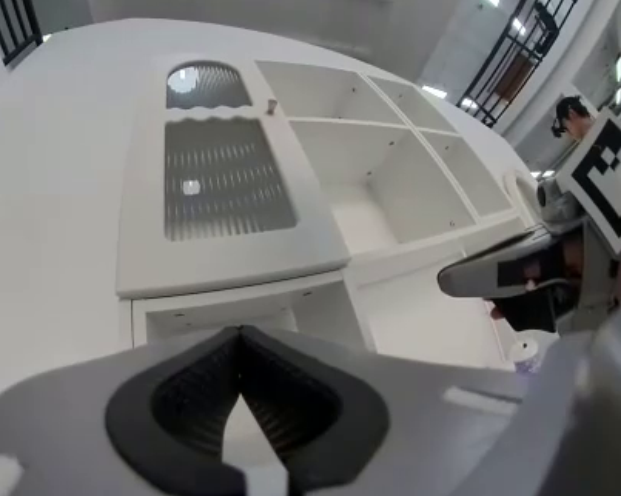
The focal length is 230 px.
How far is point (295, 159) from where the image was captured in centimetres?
36.7

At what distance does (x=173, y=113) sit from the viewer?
323 millimetres

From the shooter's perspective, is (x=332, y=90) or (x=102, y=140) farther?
(x=332, y=90)

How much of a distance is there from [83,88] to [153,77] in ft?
2.41

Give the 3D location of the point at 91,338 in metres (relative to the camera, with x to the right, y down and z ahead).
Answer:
(-0.421, 0.207, 0.326)

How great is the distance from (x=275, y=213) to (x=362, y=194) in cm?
51.6

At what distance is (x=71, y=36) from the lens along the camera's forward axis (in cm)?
70.8

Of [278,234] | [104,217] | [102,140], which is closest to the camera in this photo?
[278,234]

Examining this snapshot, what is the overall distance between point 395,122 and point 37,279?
3.406 ft

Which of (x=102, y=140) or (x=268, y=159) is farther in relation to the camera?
(x=102, y=140)

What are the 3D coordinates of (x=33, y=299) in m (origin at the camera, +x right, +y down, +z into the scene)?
(-0.595, 0.151, 0.282)

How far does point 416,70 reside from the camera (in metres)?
3.89

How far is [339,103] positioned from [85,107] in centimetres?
102.5

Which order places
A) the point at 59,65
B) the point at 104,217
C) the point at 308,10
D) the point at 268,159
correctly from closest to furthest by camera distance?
the point at 268,159 < the point at 104,217 < the point at 59,65 < the point at 308,10

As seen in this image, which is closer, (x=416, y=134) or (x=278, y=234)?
(x=278, y=234)

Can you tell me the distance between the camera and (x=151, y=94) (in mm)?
329

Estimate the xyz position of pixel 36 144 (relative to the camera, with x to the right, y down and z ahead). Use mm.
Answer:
(-927, -343, 384)

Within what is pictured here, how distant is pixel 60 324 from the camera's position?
11.85 inches

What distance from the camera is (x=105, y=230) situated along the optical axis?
0.41m

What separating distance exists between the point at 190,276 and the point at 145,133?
0.27 m

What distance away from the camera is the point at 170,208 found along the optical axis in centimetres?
25.7

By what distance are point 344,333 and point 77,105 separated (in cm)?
118.5

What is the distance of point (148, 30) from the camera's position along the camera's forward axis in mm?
963
